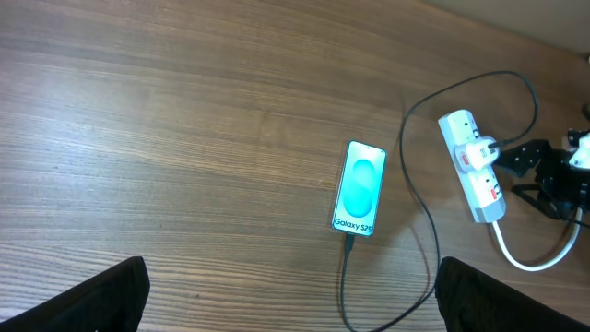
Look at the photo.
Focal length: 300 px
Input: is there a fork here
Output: No
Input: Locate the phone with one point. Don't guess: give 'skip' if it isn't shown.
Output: (359, 188)
